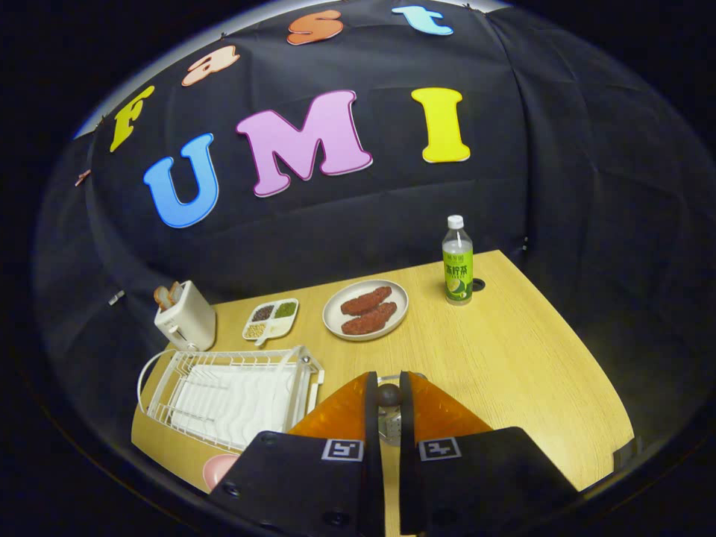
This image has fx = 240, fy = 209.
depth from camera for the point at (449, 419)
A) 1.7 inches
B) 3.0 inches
B
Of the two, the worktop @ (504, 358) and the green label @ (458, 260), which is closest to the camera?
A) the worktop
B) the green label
A
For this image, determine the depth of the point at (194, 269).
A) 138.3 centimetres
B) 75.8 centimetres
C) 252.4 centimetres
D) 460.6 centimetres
B
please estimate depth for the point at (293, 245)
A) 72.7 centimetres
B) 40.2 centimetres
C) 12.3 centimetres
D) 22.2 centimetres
A
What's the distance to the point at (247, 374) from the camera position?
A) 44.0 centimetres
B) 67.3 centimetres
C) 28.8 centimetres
A
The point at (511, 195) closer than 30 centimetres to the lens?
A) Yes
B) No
B
